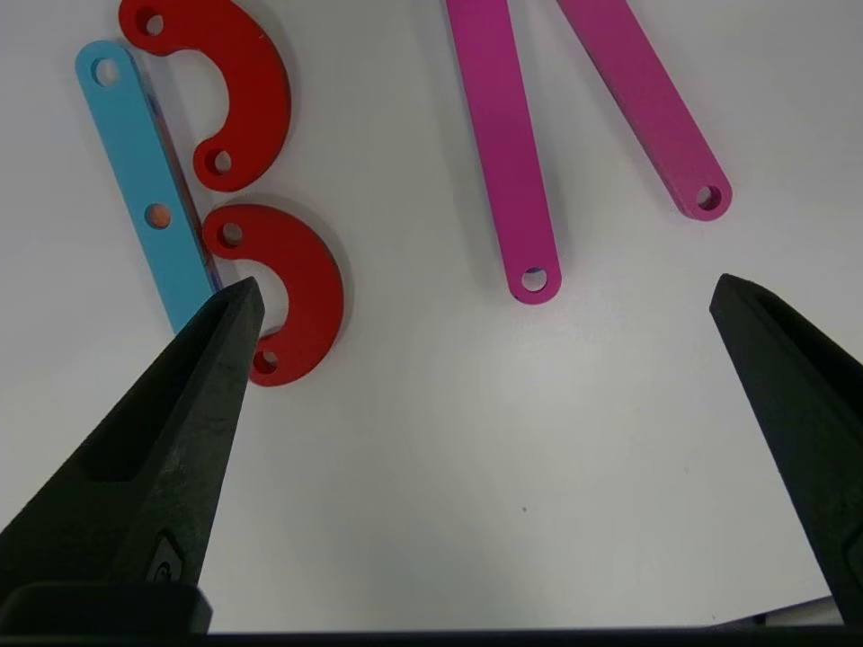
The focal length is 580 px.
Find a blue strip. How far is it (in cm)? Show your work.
Position in the image: (147, 189)
Endpoints: (120, 192), (175, 172)
Span in pixels = √((175 - 120)² + (192 - 172)²) = 59 px
Physical span ≈ 2.2 cm
Distance = focal length × physical span / span in pixels = 580 × 2.2 / 59 = 21.6 cm
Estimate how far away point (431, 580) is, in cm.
25.9
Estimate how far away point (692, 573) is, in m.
0.256
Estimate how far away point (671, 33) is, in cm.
20.4
